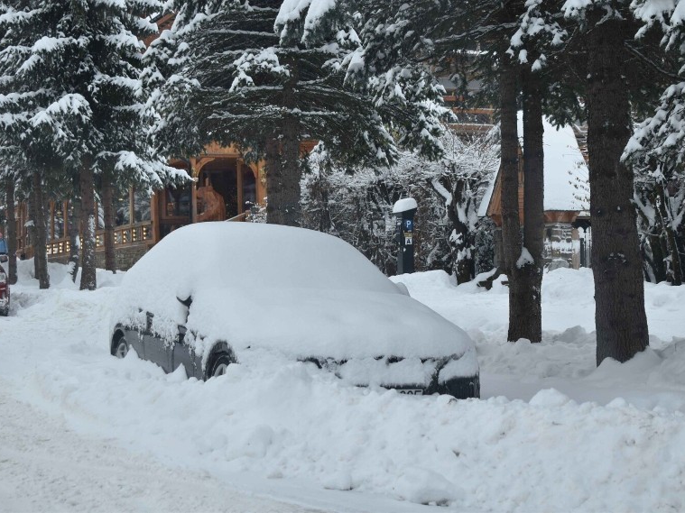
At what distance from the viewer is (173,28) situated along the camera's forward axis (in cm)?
1432

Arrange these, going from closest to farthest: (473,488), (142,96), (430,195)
(473,488), (142,96), (430,195)

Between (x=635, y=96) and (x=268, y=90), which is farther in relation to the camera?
(x=268, y=90)

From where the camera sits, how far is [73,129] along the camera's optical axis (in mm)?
21748

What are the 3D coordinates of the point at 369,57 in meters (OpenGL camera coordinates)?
(0.34, 2.47, -9.94)

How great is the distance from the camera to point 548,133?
29.8 m

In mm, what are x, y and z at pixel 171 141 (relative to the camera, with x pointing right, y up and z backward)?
(-3273, 2218, -15478)

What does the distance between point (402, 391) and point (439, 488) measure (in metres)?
1.60

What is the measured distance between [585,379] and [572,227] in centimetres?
1950

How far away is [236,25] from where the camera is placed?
14185 mm

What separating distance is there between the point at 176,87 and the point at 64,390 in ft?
22.3

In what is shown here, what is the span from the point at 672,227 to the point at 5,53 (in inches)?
689

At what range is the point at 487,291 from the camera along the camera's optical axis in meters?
20.8

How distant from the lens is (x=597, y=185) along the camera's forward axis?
27.1ft

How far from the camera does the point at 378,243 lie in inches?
1130

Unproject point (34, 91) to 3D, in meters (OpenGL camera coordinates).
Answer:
(-8.44, 4.53, -22.18)

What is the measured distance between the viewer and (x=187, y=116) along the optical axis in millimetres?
14531

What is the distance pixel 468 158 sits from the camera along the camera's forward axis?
2548 cm

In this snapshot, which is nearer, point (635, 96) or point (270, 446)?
point (270, 446)

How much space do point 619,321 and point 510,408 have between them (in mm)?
3276

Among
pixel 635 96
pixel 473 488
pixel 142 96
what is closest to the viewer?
pixel 473 488

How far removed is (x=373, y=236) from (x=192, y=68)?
1567 centimetres
